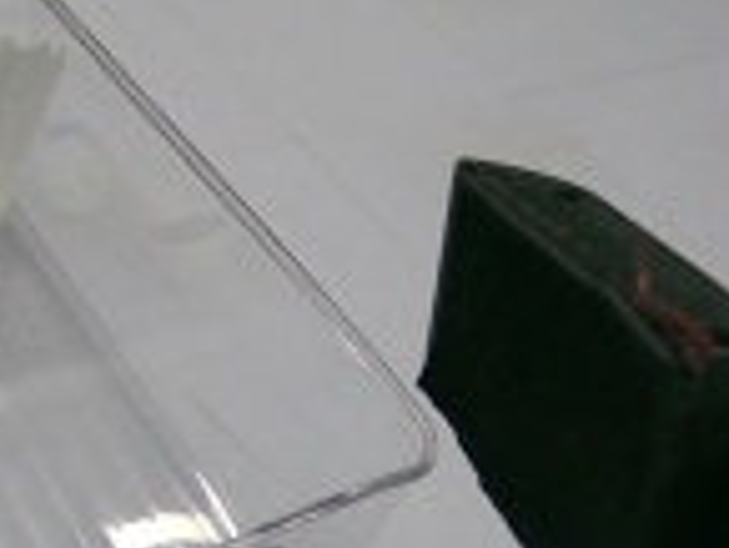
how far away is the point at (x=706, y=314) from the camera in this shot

8.9 cm.

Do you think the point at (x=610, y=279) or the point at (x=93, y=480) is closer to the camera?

The point at (x=610, y=279).

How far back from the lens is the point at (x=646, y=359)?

8.6 cm.

